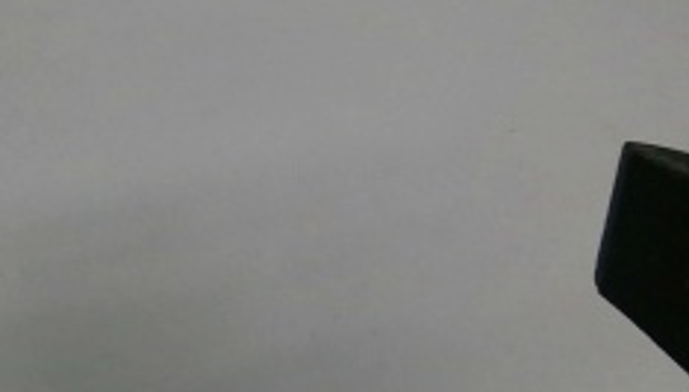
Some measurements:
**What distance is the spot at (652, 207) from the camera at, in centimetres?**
approx. 9.6 cm

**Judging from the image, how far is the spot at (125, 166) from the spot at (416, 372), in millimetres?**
approx. 102 mm

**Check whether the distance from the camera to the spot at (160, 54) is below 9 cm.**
no

